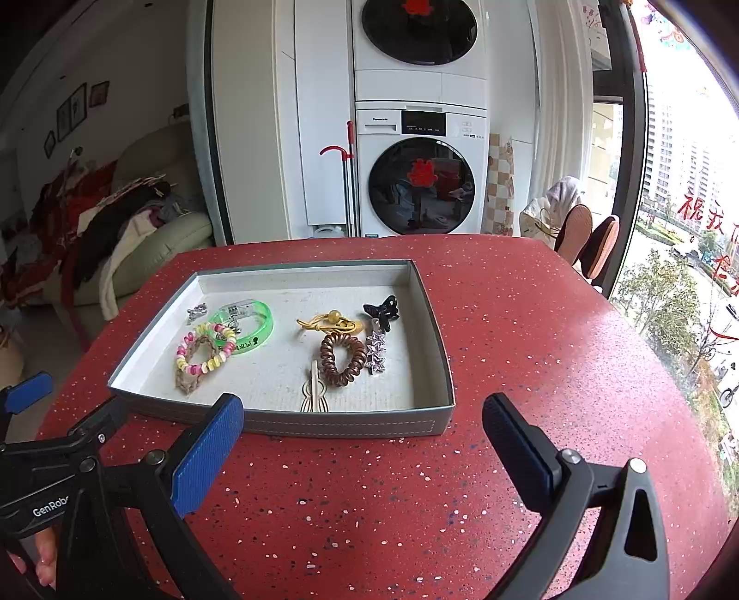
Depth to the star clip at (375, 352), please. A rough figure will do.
approx. 24 cm
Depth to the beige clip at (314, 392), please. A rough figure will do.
approx. 21 cm
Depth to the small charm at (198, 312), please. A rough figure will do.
approx. 30 cm
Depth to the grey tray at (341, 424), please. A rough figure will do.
approx. 17 cm
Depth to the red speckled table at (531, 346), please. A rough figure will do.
approx. 25 cm
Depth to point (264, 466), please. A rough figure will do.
approx. 17 cm
